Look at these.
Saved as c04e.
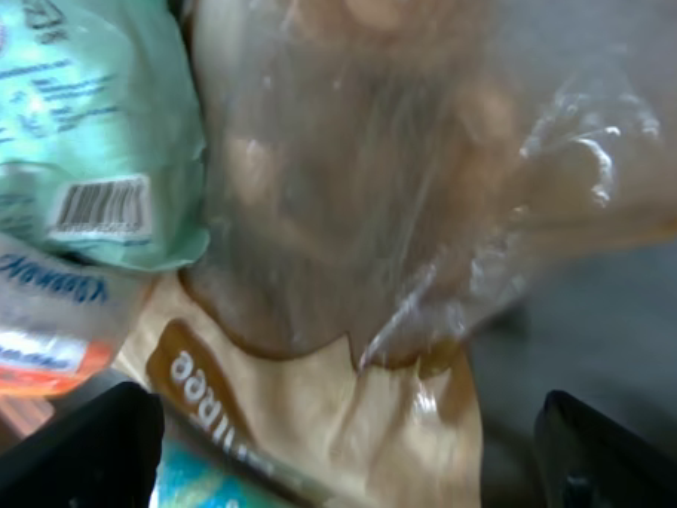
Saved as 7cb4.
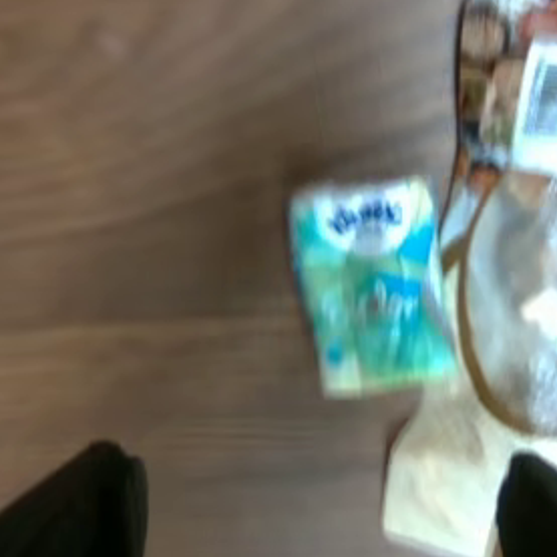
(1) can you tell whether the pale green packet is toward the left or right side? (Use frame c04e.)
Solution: Left
